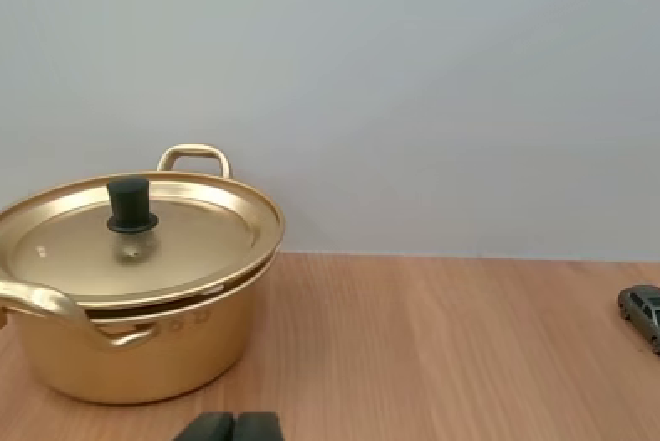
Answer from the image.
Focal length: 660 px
- the round golden metal pot span across: 0.145 meters
- camera range to the small black knob: 0.346 meters
- the round golden metal pot depth: 0.321 meters
